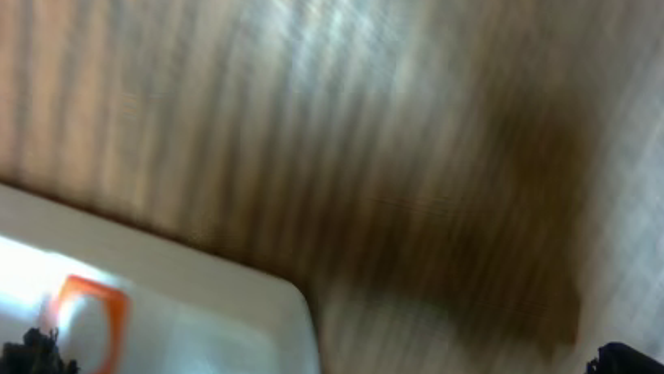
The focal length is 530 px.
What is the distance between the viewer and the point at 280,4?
0.097 metres

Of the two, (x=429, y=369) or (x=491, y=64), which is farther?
(x=429, y=369)

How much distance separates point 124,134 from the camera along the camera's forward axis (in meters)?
0.115

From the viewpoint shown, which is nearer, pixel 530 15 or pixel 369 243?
pixel 530 15

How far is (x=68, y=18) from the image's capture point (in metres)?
0.108

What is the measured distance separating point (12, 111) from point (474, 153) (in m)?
0.102

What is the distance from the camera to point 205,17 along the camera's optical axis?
10.2 cm

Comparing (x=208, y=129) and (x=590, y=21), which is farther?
(x=208, y=129)

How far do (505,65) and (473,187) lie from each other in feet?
0.077

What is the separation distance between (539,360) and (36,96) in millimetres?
123

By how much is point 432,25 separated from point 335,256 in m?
0.051

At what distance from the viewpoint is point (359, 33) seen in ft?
0.314

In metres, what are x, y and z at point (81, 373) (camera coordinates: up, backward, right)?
(-0.037, -0.105, -0.049)

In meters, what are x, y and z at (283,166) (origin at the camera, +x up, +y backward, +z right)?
(0.004, -0.108, -0.010)

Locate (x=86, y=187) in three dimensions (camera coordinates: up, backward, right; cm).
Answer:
(0.0, -12.2, -5.6)

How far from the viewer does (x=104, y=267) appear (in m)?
0.106

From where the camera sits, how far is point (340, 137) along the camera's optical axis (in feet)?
0.339

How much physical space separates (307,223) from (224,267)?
2.1 centimetres

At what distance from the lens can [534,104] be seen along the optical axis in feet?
0.305

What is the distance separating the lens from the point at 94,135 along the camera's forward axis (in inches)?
4.58
